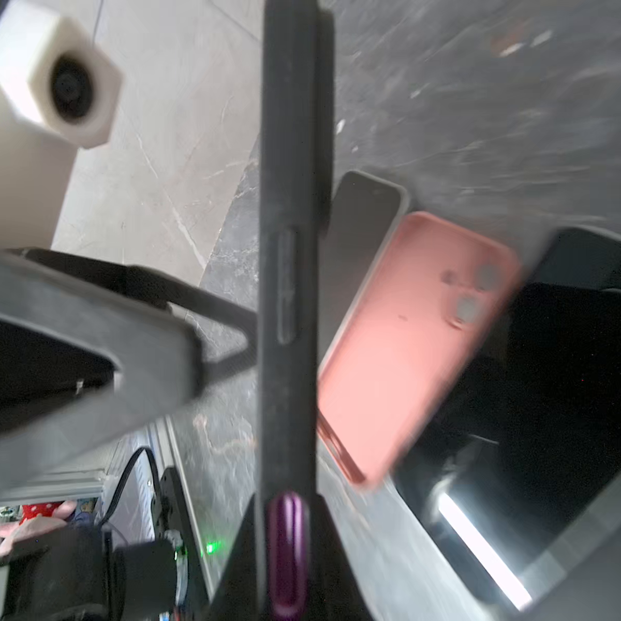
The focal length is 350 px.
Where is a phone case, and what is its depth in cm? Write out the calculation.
Location: (444, 277)
Edges: (336, 460), (470, 231)
Size in pixels = √((470 - 336)² + (460 - 231)²) = 265 px
True size ≈ 15.3 cm
Depth = focal length · true size / size in pixels = 350 · 15.3 / 265 = 20.2 cm
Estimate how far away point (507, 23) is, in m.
0.192
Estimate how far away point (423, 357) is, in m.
0.192
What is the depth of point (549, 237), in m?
0.159
